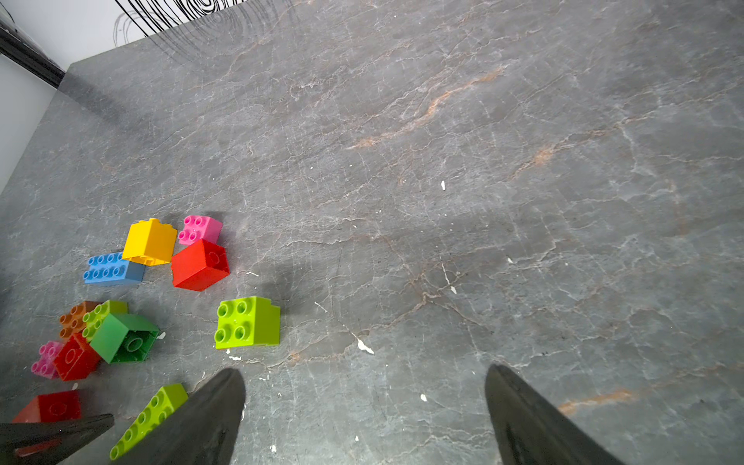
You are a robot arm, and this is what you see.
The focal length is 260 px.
What's the camera depth reading for the lime cube? No need to be exact. Tell me briefly.

It's about 19 centimetres away.

Say whether the arm needs to shift left or right to align with the lime cube. Tell me briefly.

Going by the photo, left.

